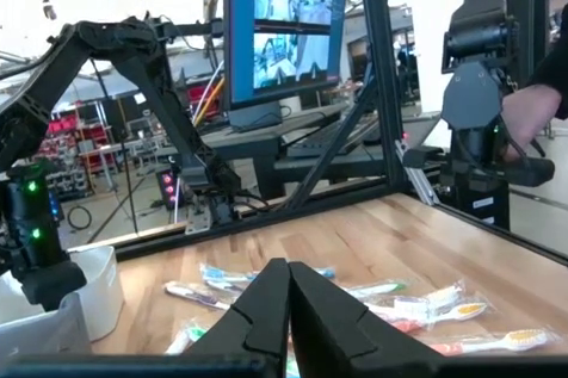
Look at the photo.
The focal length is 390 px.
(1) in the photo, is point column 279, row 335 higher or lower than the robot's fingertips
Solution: Lower.
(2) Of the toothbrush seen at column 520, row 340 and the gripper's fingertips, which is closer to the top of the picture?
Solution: The gripper's fingertips.
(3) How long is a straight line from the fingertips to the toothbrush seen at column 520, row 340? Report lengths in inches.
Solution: Approx. 12.3 inches.
